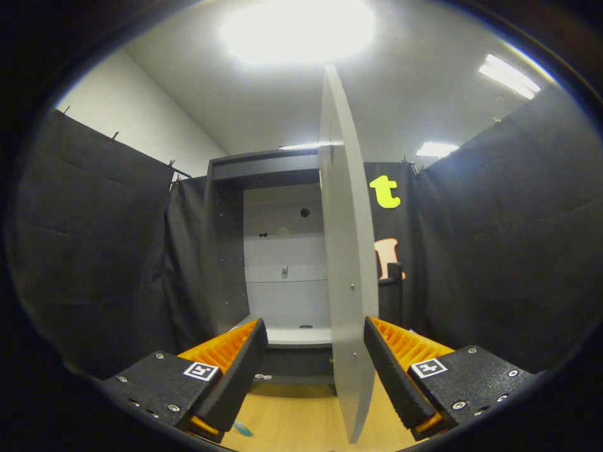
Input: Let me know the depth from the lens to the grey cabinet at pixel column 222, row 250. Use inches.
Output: 24.6in
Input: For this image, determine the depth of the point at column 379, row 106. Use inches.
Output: 78.4in
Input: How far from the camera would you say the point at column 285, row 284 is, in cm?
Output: 76.3cm
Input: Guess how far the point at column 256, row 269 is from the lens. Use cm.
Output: 79.0cm
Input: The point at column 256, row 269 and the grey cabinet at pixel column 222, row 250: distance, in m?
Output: 0.210m
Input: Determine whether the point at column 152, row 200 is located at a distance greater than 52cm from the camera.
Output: Yes
